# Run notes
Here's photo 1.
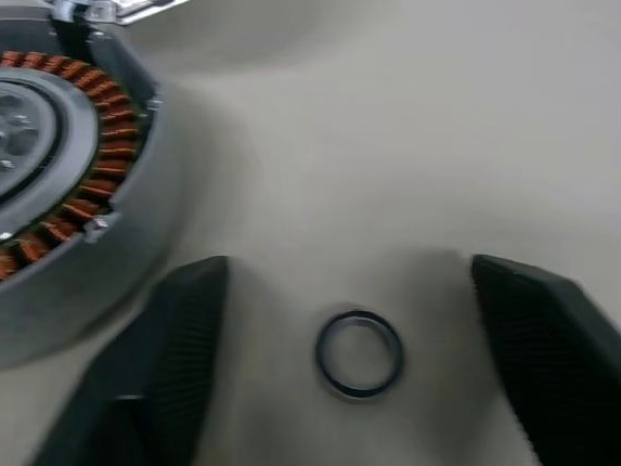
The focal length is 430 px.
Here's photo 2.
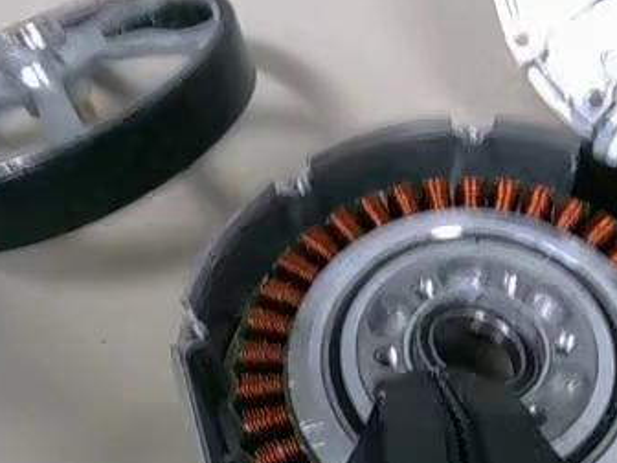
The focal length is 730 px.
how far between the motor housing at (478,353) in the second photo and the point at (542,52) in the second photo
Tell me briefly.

Estimated: 5.6 cm.

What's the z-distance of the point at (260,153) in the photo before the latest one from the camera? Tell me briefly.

Looks like 11.9 cm.

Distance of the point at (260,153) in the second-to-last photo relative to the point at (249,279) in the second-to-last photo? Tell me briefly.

3.8 cm

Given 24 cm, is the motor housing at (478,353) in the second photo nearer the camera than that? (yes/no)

yes

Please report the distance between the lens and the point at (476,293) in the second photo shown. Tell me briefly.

11.6 cm, roughly.

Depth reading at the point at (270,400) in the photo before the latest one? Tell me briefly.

Roughly 8.6 cm from the viewpoint.

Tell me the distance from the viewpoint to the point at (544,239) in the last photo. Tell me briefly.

It's about 12.2 cm away.

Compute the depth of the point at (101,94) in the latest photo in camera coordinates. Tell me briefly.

Somewhere near 18.4 cm.

